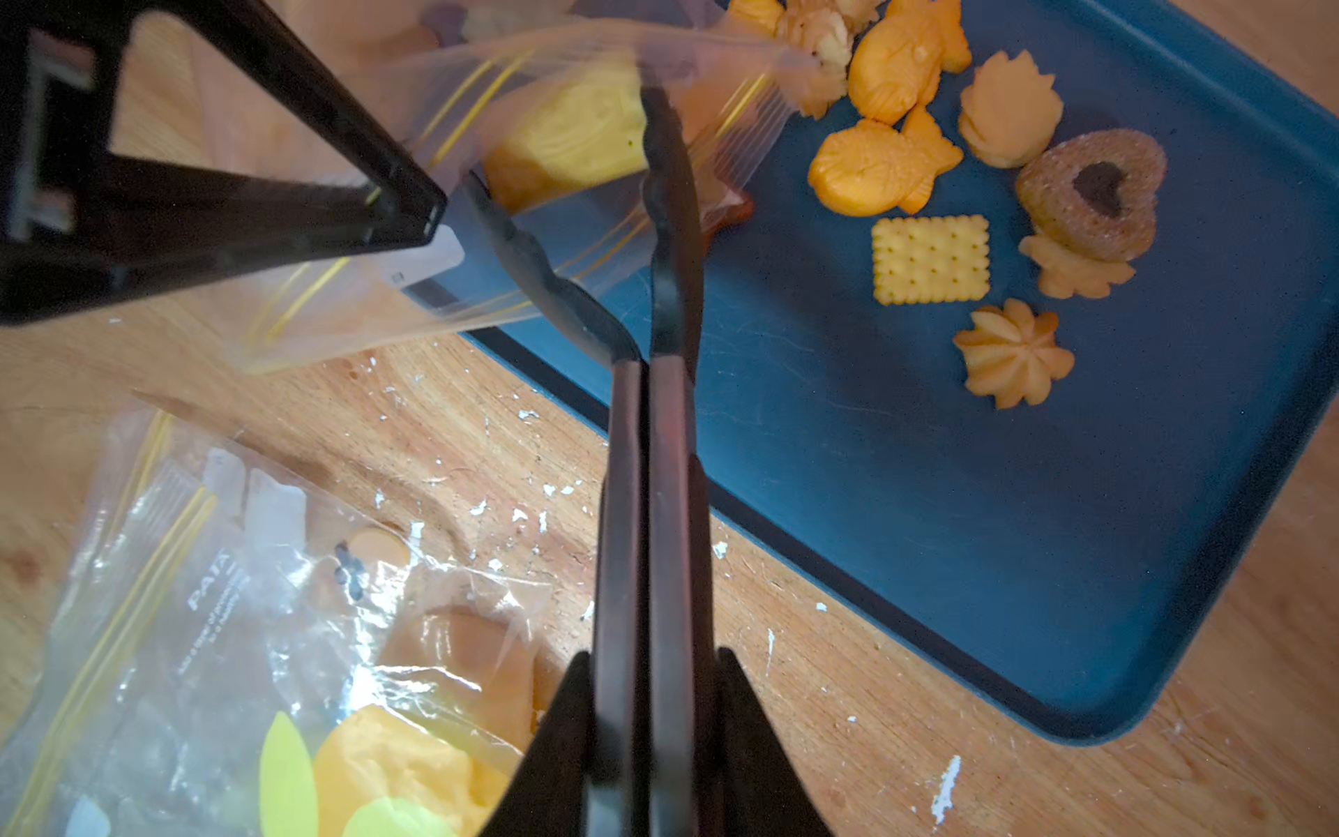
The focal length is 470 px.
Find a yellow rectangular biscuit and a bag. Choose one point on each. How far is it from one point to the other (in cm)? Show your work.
Yellow rectangular biscuit: pixel (932, 254), depth ≈ 19.5 cm
Bag: pixel (290, 675), depth ≈ 16.9 cm
Offset across the image ≈ 28.8 cm
Depth offset = 19.5 - 16.9 = 2.6 cm
Total distance = √(offset across the image² + depth offset²) = √(28.8² + 2.6²) = 28.9 cm
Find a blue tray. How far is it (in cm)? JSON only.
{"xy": [1039, 538], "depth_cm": 20.4}
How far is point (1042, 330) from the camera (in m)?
0.192
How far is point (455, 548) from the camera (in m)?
0.209
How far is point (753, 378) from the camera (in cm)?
20.5
